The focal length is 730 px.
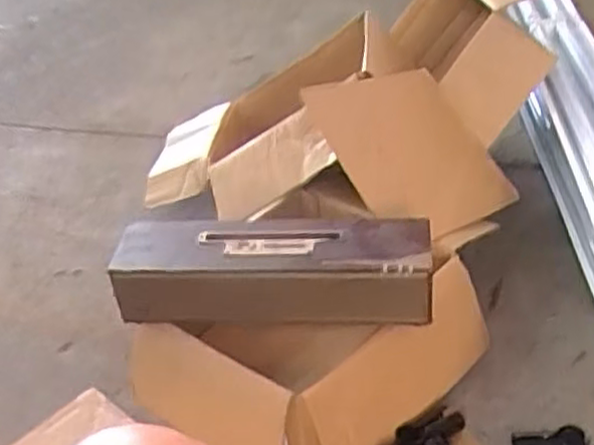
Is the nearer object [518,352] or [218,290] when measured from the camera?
[218,290]

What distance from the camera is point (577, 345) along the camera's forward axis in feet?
3.332

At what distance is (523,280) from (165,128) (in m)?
0.977

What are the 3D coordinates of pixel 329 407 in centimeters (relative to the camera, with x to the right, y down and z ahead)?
(3.7, 21.0, 83.4)

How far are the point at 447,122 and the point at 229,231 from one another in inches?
16.41

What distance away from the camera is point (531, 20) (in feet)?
4.785

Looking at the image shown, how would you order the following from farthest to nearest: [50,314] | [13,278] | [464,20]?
[464,20] → [13,278] → [50,314]

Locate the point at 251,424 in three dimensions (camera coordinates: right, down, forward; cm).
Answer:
(-5.4, 24.1, 87.6)

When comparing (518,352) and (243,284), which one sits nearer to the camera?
(243,284)

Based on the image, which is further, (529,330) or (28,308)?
(28,308)

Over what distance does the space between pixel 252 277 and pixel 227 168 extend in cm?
46.0

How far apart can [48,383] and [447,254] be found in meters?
0.614

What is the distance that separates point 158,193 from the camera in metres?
1.441

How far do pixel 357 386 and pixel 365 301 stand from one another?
98 mm

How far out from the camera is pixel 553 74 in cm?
122.5

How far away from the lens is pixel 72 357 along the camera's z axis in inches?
43.88

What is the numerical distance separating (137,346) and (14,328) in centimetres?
27.1

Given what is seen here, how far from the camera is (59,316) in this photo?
1181 millimetres

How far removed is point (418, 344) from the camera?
2.819 ft

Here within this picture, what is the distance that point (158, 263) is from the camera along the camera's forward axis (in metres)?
0.915

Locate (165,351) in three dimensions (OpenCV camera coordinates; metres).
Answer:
(-0.172, 0.168, 0.958)

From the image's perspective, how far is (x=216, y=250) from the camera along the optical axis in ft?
2.966

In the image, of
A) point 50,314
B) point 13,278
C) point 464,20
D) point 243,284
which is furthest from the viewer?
point 464,20
